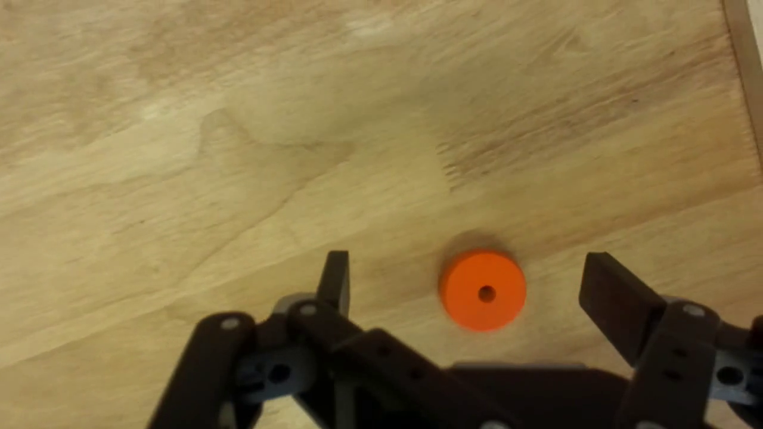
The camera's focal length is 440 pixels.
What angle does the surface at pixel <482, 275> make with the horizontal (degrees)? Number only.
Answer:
1
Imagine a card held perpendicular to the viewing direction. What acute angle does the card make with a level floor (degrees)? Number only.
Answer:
8
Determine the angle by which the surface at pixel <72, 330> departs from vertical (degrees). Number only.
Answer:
90
